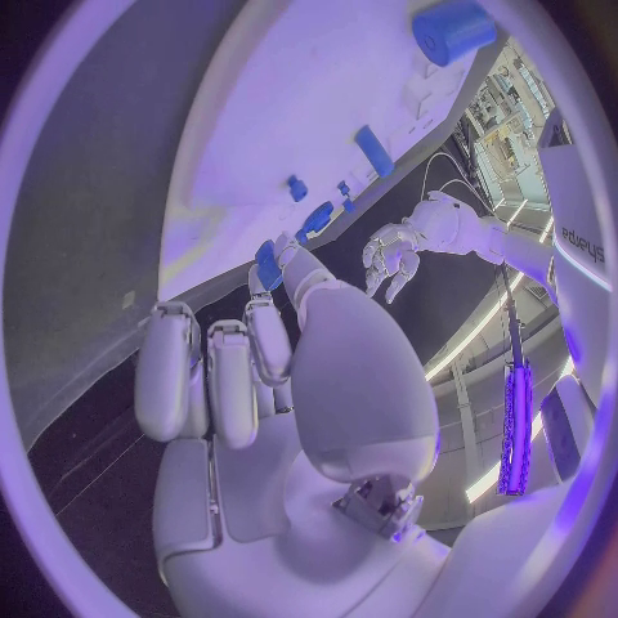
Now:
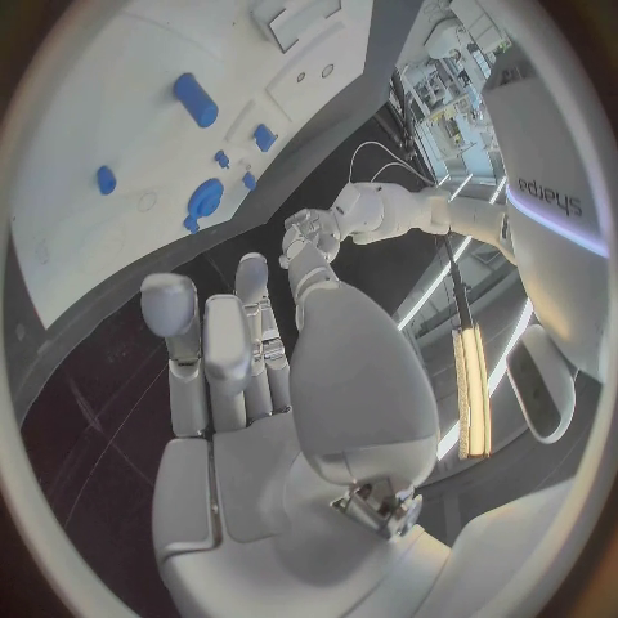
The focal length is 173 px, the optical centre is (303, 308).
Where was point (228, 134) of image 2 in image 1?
[354, 168]
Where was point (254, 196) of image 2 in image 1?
[342, 216]
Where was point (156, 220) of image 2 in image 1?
[282, 229]
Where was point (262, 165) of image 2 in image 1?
[358, 191]
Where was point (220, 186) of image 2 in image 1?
[332, 208]
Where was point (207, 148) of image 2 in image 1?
[338, 178]
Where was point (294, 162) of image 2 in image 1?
[376, 190]
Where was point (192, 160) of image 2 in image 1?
[327, 185]
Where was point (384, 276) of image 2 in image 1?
[440, 304]
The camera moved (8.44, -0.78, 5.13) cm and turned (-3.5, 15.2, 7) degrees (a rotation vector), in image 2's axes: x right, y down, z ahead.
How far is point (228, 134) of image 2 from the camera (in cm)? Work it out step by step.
Match in image 1: (354, 168)
Lens distortion: too large to triangulate
Depth by eye ≈ 15.4 cm
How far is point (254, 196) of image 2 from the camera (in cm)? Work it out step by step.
Match in image 1: (342, 216)
Lens distortion: too large to triangulate
Depth by eye ≈ 40.4 cm
